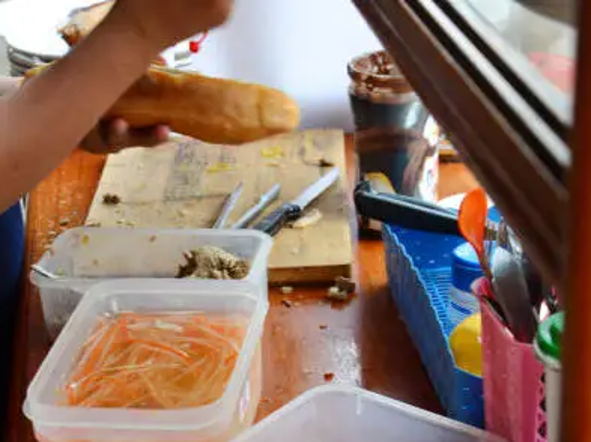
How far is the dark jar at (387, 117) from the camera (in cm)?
141.1
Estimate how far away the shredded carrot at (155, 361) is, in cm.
103.4
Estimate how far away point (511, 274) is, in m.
0.837
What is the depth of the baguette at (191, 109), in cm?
111.9
